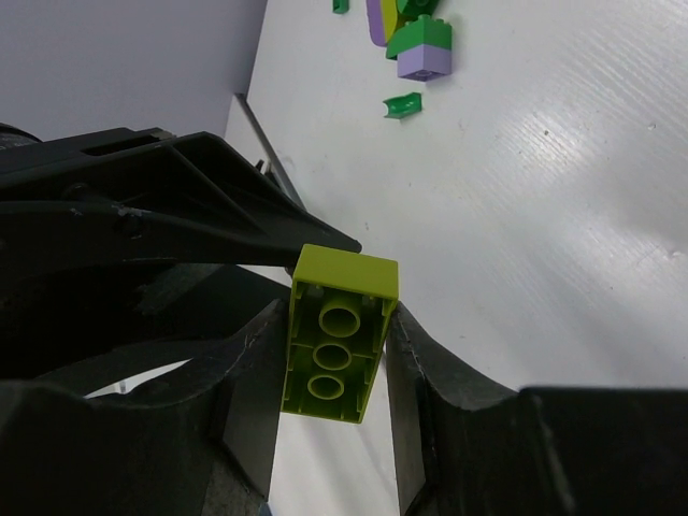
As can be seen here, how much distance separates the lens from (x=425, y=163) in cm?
38.2

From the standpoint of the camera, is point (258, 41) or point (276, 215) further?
point (258, 41)

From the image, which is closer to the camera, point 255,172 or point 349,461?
point 255,172

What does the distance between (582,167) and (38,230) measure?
11.05 inches

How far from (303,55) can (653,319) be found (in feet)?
1.595

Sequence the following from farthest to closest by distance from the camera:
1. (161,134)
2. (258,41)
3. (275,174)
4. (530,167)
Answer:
(258,41), (275,174), (530,167), (161,134)

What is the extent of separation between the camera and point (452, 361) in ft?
0.295

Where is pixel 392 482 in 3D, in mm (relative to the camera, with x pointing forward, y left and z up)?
(489, -47, -264)

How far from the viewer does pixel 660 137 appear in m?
0.229

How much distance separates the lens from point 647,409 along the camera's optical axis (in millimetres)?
33

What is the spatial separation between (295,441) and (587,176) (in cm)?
64.0

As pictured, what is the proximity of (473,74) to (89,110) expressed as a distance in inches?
24.59

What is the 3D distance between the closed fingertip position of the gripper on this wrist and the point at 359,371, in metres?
0.024

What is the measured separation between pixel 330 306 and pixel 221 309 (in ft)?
0.212

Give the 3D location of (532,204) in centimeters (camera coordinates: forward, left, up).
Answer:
(29.8, -12.7, 3.6)

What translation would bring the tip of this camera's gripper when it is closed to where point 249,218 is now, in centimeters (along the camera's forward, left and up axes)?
(0.3, 3.2, 3.2)

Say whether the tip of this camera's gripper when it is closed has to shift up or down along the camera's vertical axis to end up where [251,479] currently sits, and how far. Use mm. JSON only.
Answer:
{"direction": "down", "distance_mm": 29}

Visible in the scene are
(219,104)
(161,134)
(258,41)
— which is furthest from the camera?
(219,104)

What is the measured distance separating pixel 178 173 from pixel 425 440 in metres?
0.130

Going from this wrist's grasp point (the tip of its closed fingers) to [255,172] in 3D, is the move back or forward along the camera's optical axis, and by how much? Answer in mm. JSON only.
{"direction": "forward", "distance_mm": 19}

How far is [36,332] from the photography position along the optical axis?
0.447 feet

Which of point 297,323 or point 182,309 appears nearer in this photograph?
point 297,323

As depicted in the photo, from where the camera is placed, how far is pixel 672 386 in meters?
0.236

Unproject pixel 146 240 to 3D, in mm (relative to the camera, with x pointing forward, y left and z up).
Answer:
(125, 61, 5)

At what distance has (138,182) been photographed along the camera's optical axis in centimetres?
14.3

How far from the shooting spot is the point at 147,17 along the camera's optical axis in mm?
606

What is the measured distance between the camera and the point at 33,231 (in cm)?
10.5
